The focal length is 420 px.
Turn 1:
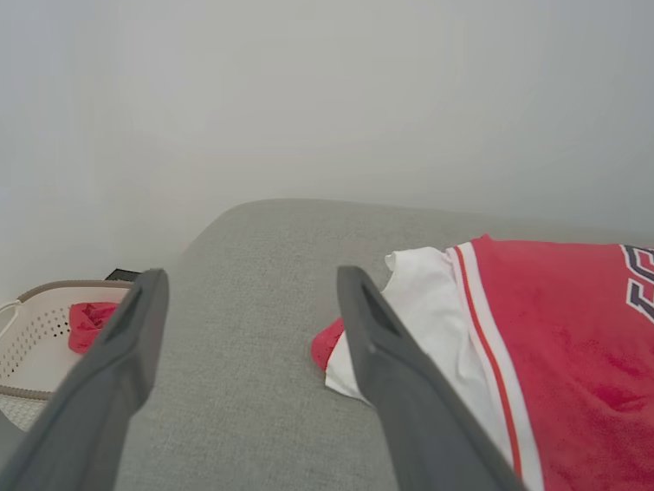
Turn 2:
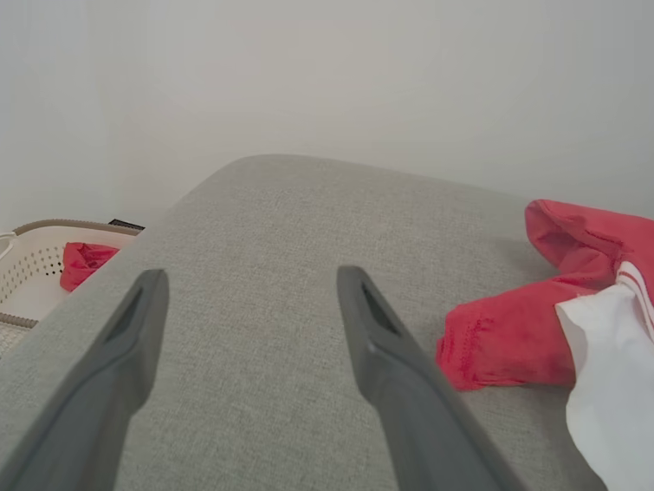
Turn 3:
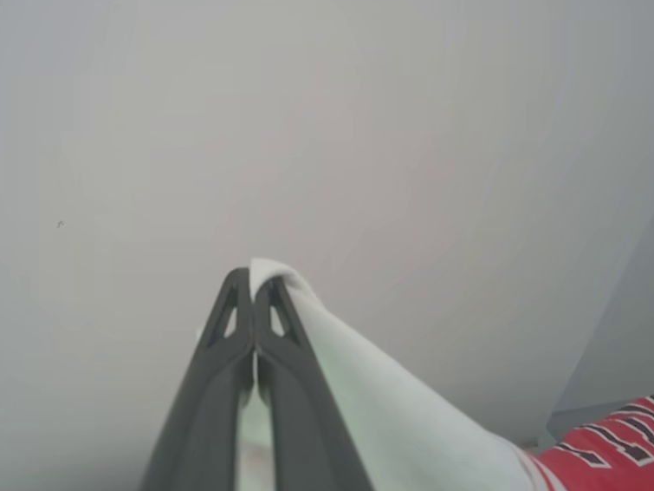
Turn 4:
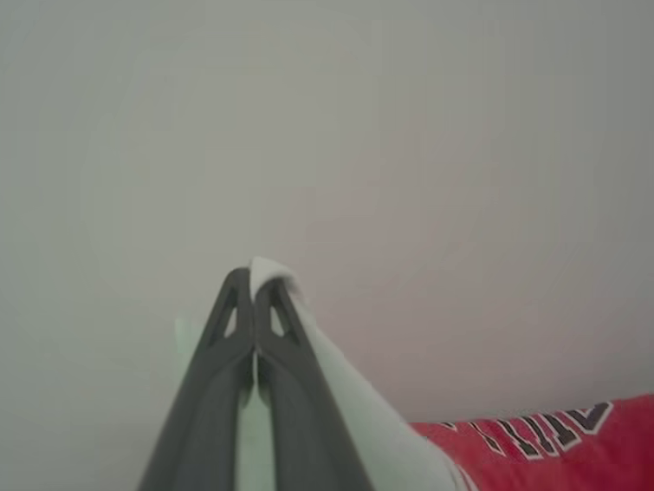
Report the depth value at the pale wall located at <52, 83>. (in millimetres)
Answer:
The camera is 155 mm from the pale wall located at <52, 83>.
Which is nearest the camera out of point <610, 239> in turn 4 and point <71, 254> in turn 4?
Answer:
That's point <71, 254> in turn 4.
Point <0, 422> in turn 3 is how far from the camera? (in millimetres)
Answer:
I'd estimate 495 mm.
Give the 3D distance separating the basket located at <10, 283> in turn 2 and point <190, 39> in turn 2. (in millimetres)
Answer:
521 mm
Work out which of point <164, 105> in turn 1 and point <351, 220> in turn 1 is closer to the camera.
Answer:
Point <351, 220> in turn 1 is closest.
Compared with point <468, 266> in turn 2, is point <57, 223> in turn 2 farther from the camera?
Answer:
yes
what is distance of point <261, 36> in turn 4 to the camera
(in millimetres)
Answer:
Its depth is about 171 mm.
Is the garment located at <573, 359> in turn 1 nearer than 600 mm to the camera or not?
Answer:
yes
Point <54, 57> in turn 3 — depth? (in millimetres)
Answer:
About 329 mm from the camera.
